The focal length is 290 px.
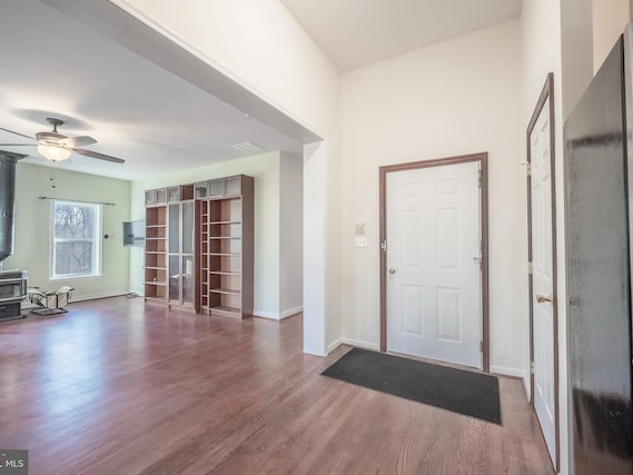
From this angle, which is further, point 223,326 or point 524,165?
point 223,326

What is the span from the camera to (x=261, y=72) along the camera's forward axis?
2169 millimetres

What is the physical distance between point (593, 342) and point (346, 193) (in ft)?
8.87

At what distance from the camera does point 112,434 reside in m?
1.88

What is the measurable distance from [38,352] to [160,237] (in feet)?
10.6

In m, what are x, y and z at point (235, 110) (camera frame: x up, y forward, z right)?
(1.47, 3.36, -0.94)

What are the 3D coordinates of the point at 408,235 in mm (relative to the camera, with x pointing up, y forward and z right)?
(24, 3091, 955)

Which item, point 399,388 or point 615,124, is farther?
point 399,388

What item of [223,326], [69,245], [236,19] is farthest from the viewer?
[69,245]

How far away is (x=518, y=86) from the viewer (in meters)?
2.67

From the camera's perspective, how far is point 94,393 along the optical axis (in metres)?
2.40

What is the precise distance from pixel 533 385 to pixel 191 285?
5.03 metres

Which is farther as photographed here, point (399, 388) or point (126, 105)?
point (126, 105)

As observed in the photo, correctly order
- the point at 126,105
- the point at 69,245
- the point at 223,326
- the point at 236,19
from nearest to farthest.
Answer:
the point at 236,19
the point at 126,105
the point at 223,326
the point at 69,245

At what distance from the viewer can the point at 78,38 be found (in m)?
2.10

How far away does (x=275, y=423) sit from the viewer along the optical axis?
2.02 m

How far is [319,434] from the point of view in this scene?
1.92 metres

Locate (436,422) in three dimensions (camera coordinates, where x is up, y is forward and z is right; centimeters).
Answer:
(-127, 206, 82)

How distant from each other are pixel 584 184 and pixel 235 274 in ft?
15.4

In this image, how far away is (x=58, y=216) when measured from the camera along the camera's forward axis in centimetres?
585

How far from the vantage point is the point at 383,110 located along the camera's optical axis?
10.7ft

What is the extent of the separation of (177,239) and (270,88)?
4.28m

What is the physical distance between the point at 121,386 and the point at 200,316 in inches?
98.0
